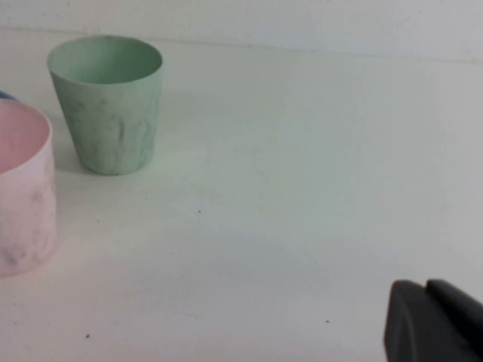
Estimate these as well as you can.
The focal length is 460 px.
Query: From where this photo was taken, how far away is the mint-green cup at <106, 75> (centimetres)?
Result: 36.5 centimetres
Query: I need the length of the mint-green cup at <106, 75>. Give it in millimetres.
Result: 105 millimetres
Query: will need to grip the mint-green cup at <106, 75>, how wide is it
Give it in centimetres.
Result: 6.7 centimetres
